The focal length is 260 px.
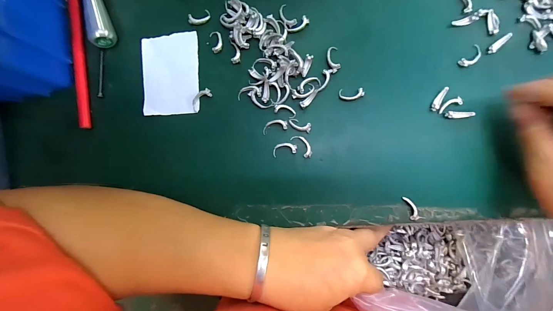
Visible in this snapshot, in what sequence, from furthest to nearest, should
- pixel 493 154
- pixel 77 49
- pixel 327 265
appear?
pixel 77 49 > pixel 493 154 > pixel 327 265

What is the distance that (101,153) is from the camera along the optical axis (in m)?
0.250

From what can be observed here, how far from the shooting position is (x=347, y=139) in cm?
23.3

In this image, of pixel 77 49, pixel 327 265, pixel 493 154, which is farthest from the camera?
pixel 77 49

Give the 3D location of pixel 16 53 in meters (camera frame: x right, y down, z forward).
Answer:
(-0.194, -0.076, 0.195)

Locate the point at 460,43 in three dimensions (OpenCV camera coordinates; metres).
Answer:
(0.159, -0.097, 0.226)

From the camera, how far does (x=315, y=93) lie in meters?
0.232

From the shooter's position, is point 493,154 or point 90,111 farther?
point 90,111

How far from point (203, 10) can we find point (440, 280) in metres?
0.377

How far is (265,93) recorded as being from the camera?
0.772ft

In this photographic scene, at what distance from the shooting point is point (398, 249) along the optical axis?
0.914 ft

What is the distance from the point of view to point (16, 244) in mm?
141

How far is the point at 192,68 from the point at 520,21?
0.946 ft

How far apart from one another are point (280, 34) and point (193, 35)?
3.24 inches

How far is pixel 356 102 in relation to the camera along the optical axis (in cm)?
23.1

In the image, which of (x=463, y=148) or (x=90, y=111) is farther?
(x=90, y=111)

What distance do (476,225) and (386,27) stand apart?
9.78 inches

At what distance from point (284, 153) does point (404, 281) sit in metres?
0.189

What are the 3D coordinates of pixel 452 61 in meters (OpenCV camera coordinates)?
(0.152, -0.081, 0.225)

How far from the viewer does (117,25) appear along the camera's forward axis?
9.98 inches

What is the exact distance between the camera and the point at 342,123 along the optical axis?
0.233 metres

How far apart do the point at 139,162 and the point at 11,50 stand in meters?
0.120

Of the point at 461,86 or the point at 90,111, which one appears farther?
the point at 90,111
